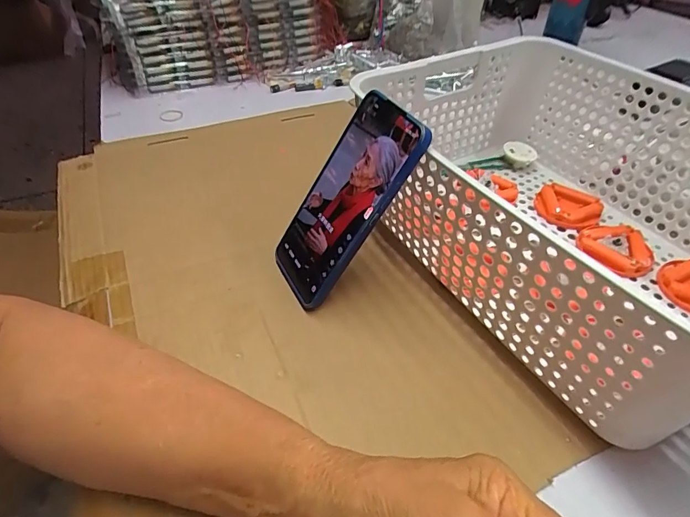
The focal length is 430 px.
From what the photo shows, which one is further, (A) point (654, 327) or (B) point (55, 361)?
(B) point (55, 361)

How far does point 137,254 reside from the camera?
0.394 meters

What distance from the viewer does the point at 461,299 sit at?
13.92 inches

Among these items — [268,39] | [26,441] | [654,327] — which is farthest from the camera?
[268,39]

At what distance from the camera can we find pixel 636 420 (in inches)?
9.91

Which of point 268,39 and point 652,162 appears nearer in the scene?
point 652,162

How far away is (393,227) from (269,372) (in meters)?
0.180

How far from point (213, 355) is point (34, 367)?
0.360 ft

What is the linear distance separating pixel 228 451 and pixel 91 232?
302 millimetres

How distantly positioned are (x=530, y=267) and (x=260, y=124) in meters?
0.444

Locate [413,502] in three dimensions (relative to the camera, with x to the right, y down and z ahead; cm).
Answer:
(2.6, 9.4, 16.5)

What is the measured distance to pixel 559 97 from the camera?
474 millimetres

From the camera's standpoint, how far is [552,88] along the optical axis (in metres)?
0.472

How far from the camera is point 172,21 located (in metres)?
0.589

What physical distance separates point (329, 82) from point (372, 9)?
0.882 ft

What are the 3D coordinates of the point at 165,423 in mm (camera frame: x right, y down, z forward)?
(-91, 84, 217)

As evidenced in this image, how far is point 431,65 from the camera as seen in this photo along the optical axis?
40.9 centimetres

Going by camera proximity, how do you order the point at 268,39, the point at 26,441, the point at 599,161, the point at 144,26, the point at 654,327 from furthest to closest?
the point at 268,39, the point at 144,26, the point at 599,161, the point at 26,441, the point at 654,327

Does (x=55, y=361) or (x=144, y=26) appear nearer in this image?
(x=55, y=361)

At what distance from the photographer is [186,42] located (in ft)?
2.010

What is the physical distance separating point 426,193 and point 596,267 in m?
0.132

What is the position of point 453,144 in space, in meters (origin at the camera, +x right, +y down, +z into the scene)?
(0.127, -0.133, 0.501)

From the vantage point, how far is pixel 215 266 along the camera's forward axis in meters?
0.391
